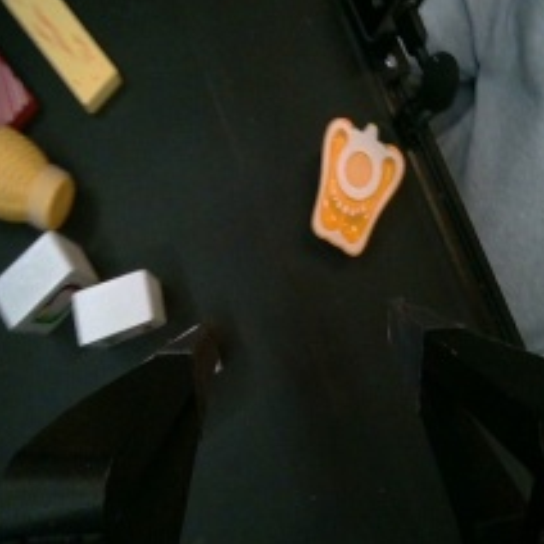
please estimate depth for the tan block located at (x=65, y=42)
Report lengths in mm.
261 millimeters
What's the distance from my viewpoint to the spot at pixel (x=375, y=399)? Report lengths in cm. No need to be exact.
25 centimeters
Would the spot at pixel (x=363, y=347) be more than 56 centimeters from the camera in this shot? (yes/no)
no
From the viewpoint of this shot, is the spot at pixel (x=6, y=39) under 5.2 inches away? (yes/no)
no
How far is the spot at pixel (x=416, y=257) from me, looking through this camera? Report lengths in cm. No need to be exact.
26 centimeters
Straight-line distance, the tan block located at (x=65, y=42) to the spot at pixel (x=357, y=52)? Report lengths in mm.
193 millimeters
